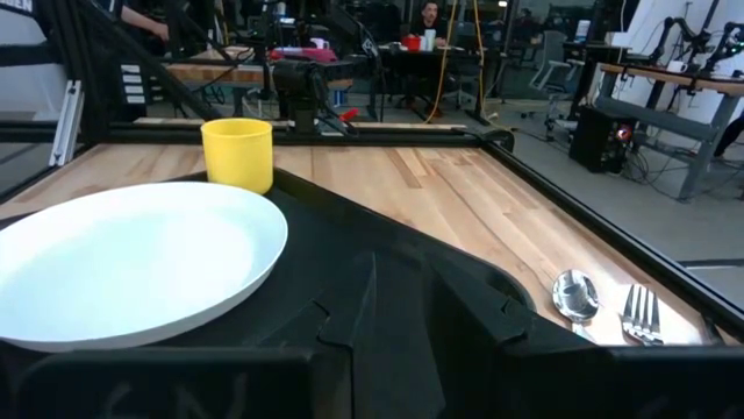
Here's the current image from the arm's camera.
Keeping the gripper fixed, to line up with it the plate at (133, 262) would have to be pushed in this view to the right.
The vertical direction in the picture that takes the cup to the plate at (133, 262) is down.
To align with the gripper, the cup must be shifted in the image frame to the right.
